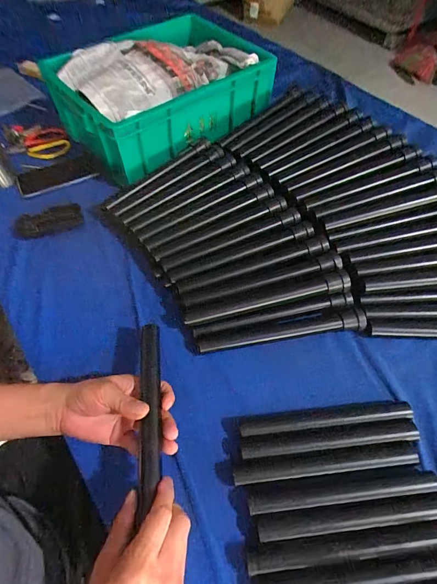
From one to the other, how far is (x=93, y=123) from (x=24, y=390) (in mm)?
426

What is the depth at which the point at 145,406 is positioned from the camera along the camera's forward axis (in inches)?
14.59

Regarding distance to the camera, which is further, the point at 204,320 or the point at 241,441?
the point at 204,320

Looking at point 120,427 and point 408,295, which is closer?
point 120,427

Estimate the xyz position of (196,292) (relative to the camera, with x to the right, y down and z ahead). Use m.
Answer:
(-0.033, 0.001, 0.499)

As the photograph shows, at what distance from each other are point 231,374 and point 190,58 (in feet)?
1.921

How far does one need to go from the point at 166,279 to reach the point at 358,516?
1.284 ft

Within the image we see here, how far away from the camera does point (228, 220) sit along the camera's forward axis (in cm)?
56.1

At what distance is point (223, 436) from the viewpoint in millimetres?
414

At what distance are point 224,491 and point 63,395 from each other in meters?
0.220

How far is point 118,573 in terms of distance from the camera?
0.276 meters

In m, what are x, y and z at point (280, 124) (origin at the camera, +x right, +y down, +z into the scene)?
(0.124, -0.336, 0.668)

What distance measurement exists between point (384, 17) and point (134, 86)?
2.447 meters

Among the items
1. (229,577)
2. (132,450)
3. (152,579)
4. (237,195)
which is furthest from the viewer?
(237,195)

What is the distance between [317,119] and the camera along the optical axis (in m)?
0.670

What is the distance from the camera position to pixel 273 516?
366 mm

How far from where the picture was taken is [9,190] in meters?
0.629

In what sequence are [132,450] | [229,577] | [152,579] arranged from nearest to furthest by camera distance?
1. [152,579]
2. [229,577]
3. [132,450]

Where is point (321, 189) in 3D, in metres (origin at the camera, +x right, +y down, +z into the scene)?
(0.181, -0.179, 0.583)

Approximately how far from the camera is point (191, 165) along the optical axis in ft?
2.051

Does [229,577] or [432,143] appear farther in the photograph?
[432,143]

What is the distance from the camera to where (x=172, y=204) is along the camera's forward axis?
58.7cm

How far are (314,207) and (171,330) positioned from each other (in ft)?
1.044
